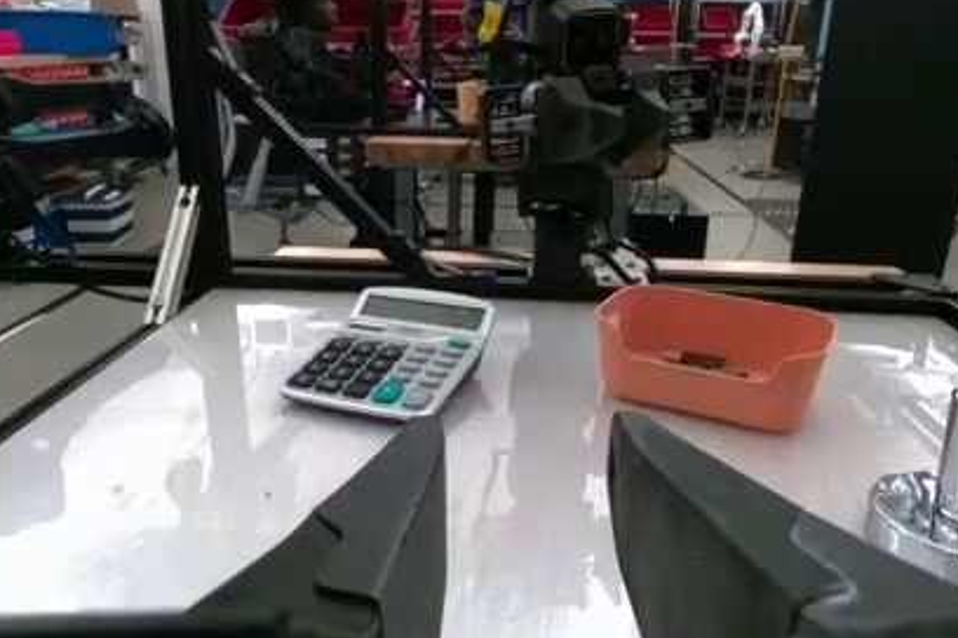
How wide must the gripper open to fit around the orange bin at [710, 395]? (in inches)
5.8 inches
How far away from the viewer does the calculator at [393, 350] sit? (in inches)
23.0 inches
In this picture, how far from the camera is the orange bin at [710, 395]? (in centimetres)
51.3 centimetres
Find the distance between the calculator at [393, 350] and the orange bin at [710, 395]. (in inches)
9.1 inches
